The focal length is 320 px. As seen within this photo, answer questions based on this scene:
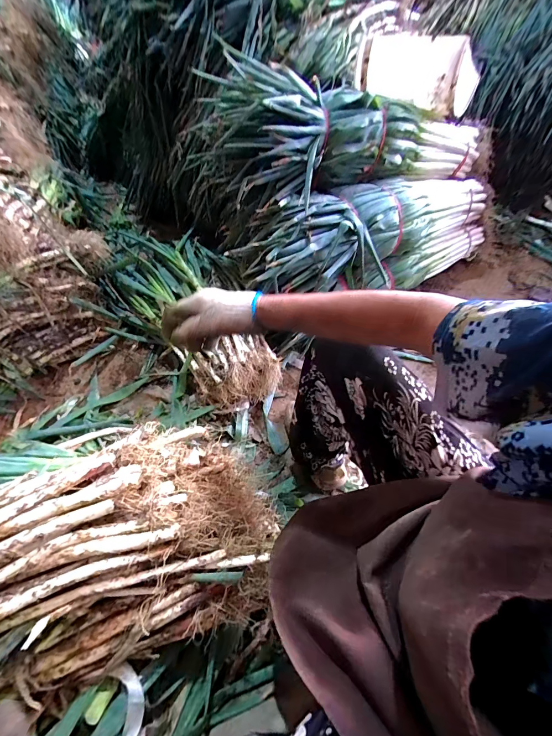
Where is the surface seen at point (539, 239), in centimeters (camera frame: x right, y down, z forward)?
(115.3, -56.1, 142.1)

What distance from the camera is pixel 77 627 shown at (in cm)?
43.6

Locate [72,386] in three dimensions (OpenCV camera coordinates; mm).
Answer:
(-647, 59, 1031)

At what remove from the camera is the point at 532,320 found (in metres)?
0.258

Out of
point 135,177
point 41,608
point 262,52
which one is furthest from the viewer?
point 135,177

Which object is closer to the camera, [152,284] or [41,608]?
[41,608]

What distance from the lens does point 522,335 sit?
25.8 cm

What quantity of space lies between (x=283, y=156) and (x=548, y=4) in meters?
1.367

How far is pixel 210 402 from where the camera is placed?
3.066 feet

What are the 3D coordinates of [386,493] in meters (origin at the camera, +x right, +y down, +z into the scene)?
(0.163, 0.185, 0.479)

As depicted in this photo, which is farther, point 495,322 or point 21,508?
point 21,508

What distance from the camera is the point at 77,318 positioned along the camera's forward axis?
104.2 centimetres

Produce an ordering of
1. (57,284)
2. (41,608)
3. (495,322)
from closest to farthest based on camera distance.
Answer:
(495,322)
(41,608)
(57,284)

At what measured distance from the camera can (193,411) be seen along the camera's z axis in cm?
92.4

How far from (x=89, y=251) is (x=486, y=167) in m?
1.468

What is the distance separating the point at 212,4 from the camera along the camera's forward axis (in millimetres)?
1086

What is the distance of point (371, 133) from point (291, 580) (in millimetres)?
1092

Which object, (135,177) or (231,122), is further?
(135,177)

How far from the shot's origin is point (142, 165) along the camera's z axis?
155.7cm

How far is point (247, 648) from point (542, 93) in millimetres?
2016

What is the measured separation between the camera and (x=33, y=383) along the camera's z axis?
40.28 inches

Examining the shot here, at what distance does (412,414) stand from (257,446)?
49.9 centimetres

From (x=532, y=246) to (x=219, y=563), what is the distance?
1.718m
